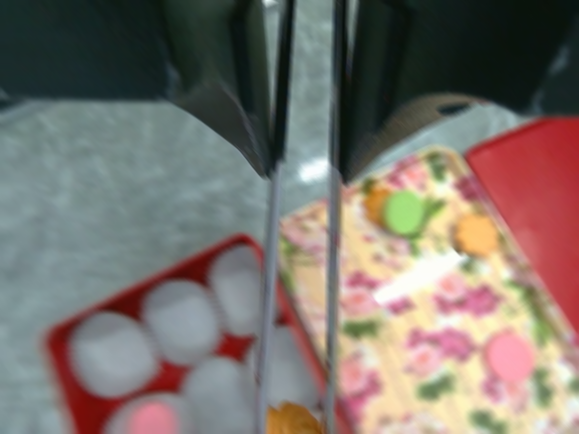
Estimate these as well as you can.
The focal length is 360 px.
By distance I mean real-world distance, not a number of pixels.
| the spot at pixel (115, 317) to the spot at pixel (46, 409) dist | 5 inches. |
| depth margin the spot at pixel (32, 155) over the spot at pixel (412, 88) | 13 inches. |
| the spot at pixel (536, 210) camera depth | 14 inches. |
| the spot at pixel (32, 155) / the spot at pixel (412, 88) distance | 18 inches. |
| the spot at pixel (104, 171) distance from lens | 15 inches. |
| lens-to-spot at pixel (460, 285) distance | 14 inches. |
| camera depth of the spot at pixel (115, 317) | 13 inches. |
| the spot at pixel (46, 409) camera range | 14 inches. |
